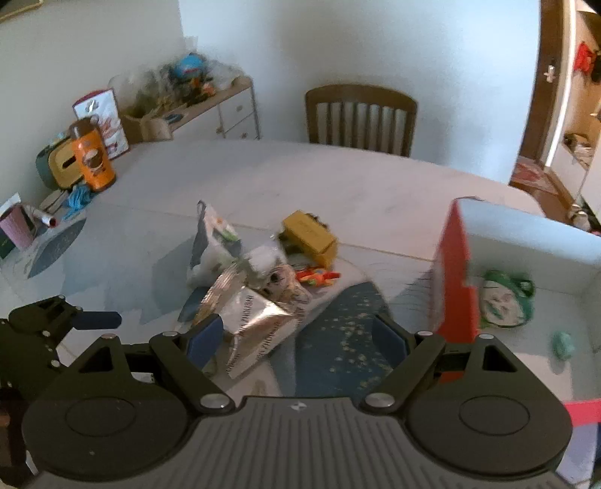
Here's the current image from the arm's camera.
Is it more than 200 cm from the camera to the wooden slat-back chair @ (361, 119)? Answer: nope
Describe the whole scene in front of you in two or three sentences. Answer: You are looking over a light-coloured table with a pile of crinkled packets and a small yellow box near the middle, and an open red-and-white box holding a couple of green items on the right. An orange canister and other odds and ends sit on the left side of the table. Behind it are a wooden chair, a low cabinet piled with items against pale walls, and a doorway at the right.
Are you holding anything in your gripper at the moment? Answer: No, nothing appears to be held; the crinkled packets near your gripper seem to be resting on the table.
In the actual world, the orange canister @ (93, 154) is how far from point (174, 157), in centimeters? Reply in plain English. Answer: The 3D distance between the orange canister @ (93, 154) and point (174, 157) comes to 20.6 cm.
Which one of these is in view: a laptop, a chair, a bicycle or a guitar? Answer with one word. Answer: Chair
